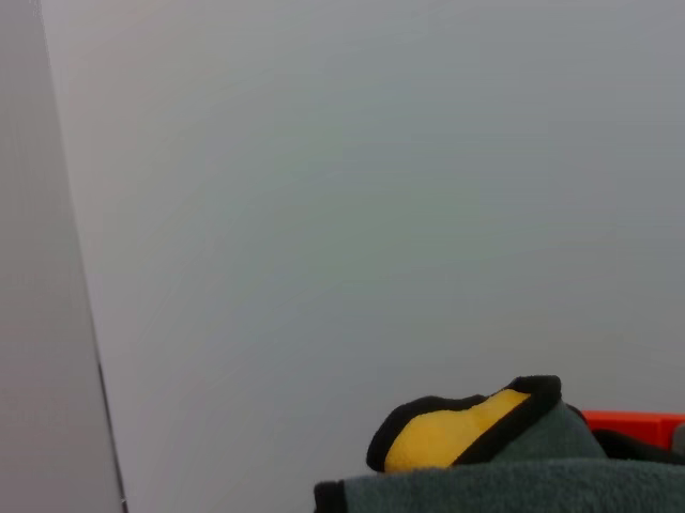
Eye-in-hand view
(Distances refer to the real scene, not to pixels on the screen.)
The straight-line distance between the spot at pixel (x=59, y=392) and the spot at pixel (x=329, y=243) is 19.1 centimeters.
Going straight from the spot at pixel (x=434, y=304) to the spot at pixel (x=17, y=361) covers 24.6 centimeters.
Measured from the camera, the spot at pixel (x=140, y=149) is 38.8 centimeters away.
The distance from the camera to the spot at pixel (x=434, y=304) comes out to 38.2 centimeters.
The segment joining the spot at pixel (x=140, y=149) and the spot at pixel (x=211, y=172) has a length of 4.4 centimeters.
